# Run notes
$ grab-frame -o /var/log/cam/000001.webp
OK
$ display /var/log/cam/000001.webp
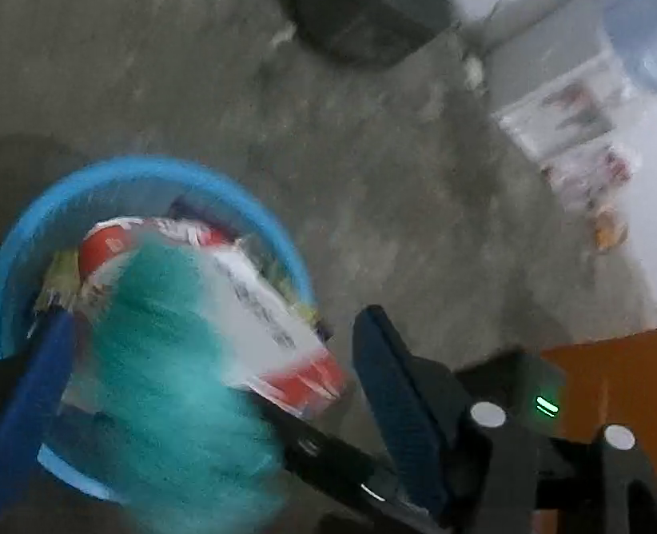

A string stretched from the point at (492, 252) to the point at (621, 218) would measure 88 cm.
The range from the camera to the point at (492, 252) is 101 cm.
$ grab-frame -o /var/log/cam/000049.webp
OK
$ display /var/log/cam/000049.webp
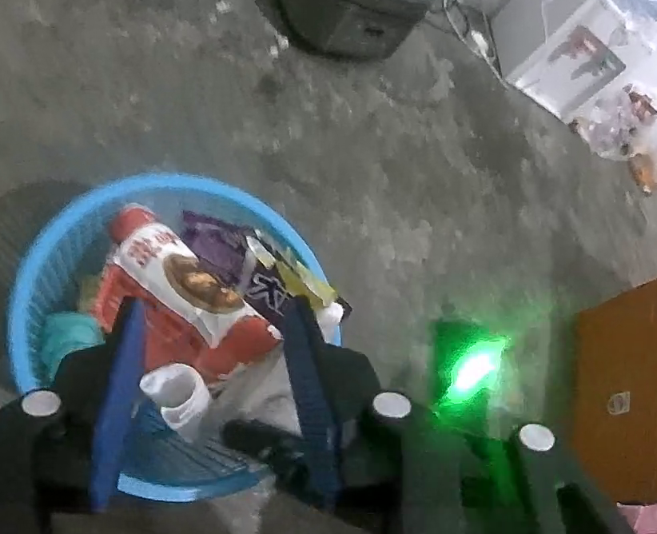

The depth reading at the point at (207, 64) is 68 cm.
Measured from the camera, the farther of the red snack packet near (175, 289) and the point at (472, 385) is the point at (472, 385).
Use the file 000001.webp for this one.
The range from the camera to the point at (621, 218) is 152 cm.
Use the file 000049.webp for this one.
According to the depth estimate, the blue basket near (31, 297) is 29 cm from the camera.
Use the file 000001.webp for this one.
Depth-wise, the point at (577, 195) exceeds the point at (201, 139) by 76 cm.
